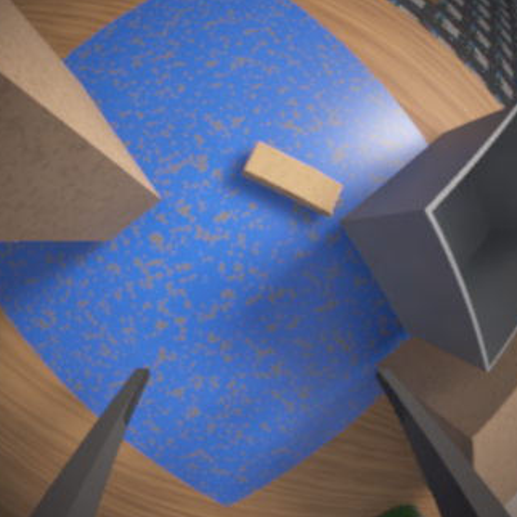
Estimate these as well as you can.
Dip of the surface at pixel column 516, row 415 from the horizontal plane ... 0 degrees
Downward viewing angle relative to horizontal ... 81 degrees
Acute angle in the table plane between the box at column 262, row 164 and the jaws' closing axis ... 23 degrees
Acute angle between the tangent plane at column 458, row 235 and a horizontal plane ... 0 degrees
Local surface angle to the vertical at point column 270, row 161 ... 90 degrees
